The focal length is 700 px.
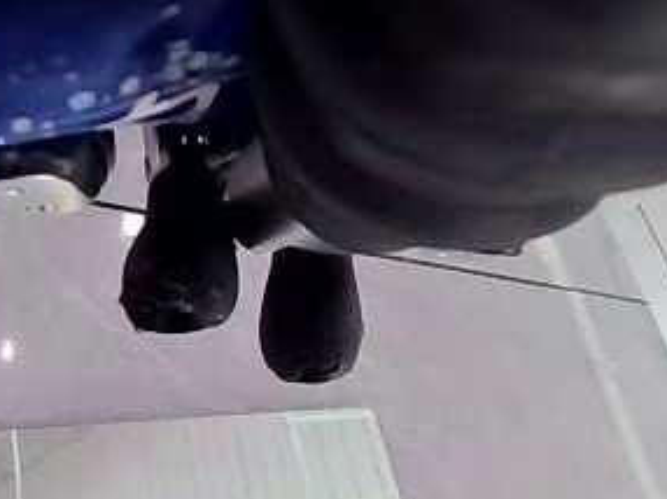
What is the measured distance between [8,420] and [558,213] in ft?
1.539

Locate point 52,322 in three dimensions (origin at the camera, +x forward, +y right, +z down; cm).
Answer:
(52.3, -21.2, 5.6)

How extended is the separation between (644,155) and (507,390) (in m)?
0.984

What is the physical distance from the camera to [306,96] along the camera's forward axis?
0.071 m

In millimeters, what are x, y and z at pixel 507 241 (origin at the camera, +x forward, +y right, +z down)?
(83, 20, -1)

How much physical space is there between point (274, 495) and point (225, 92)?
0.573 m

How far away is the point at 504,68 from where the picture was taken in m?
0.062

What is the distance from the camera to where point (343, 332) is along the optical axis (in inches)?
5.29

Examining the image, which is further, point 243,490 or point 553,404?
point 553,404

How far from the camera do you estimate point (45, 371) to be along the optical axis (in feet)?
1.640

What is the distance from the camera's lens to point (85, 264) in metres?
0.567

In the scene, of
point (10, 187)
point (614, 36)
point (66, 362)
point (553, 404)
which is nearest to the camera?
point (614, 36)

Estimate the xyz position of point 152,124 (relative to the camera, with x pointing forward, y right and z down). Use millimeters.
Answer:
(87, -23, -15)

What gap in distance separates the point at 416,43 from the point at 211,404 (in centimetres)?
56.8

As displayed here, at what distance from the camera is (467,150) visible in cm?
7.1

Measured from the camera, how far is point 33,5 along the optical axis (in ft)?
0.209

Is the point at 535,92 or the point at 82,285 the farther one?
the point at 82,285

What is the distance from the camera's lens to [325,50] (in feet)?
0.217

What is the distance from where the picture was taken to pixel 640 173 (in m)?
0.077

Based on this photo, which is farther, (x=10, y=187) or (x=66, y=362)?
(x=66, y=362)

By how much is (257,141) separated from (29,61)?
3.2cm

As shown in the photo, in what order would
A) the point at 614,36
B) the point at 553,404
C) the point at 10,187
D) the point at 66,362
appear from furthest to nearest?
1. the point at 553,404
2. the point at 66,362
3. the point at 10,187
4. the point at 614,36
